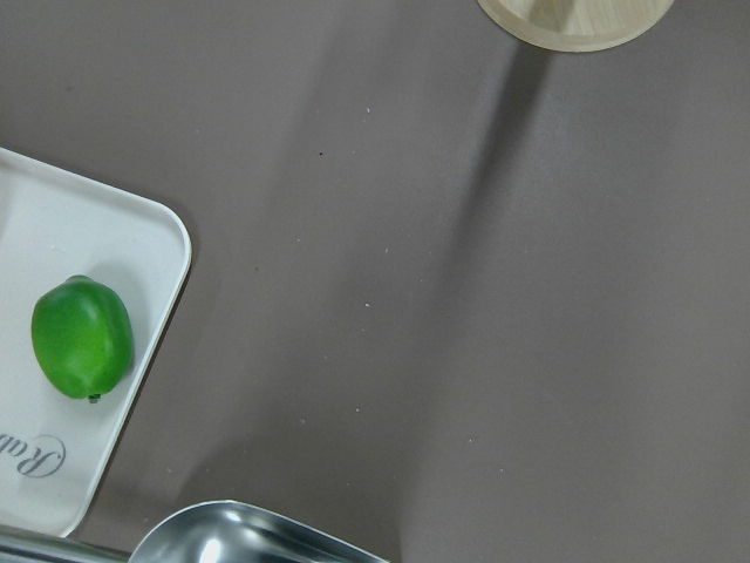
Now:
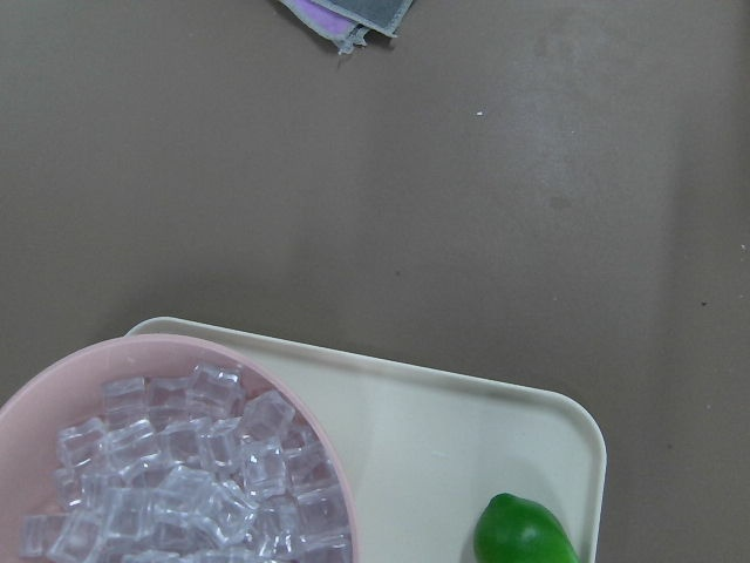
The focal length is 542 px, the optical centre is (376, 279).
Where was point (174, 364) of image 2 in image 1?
out of view
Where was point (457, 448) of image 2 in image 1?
[75, 244]
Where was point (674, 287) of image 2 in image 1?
[299, 136]
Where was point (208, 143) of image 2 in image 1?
out of view
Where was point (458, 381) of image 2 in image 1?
[91, 187]
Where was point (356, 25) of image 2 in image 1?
out of view
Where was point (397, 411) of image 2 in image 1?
[33, 206]
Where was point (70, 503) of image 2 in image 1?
out of view
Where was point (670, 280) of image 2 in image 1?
[298, 129]
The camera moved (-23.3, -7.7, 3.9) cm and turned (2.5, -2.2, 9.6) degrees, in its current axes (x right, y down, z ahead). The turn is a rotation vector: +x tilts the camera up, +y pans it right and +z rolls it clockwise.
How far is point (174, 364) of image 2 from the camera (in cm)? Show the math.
Match in image 1: out of view, so can't triangulate
Estimated depth ≈ 29.3 cm
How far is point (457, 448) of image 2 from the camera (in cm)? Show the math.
Match in image 1: (75, 244)
Lens distortion: small
With the camera's turn undone = (75, 244) rotated by (-2.5, 2.2, -9.6) degrees = (102, 316)
Disparity in x = 102 - 457 = -355 px
Pixels from centre = 102 - 376 = -274 px
Depth = (focal length * move right - pixels from centre * move ahead) / disparity = (542 * (-23.3) - (-274) * 3.9) / (-355) = (-12628.6 - (-1068.6)) / (-355) = -11560 / (-355) = 32.6 cm
